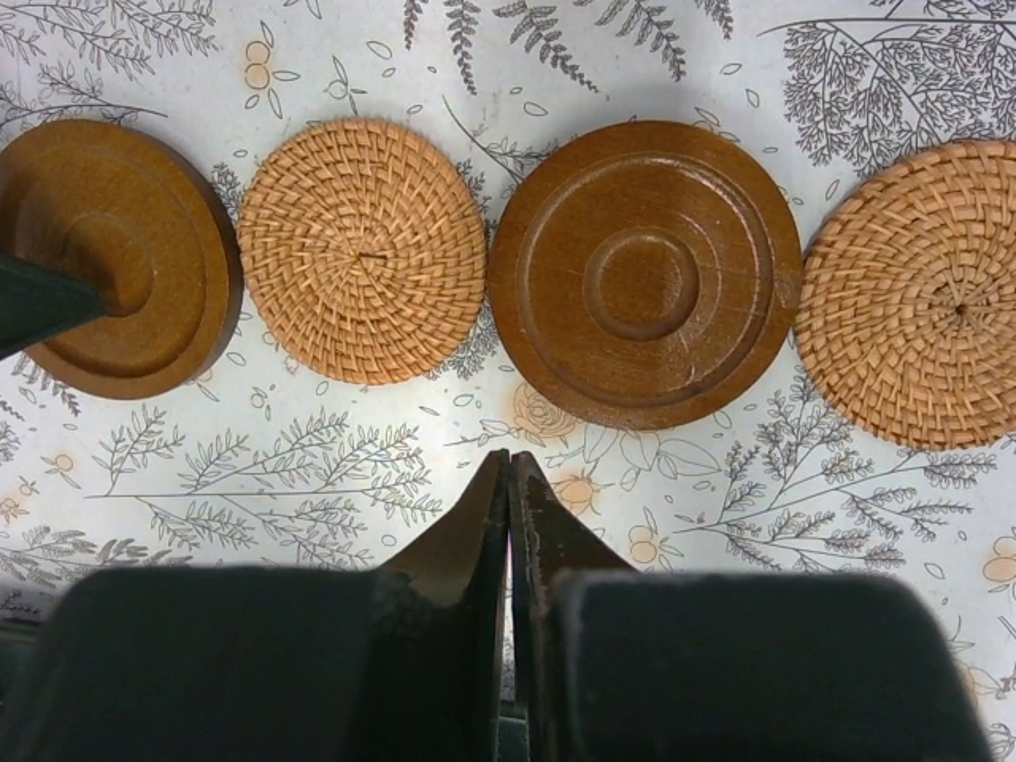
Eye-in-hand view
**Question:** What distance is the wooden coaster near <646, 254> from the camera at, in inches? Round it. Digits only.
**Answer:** 9

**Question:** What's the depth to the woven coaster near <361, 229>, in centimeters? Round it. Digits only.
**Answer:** 23

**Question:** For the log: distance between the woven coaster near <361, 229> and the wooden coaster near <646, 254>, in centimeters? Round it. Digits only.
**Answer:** 11

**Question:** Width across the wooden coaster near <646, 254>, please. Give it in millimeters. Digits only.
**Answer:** 107

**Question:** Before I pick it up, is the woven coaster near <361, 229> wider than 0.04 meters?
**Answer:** Yes

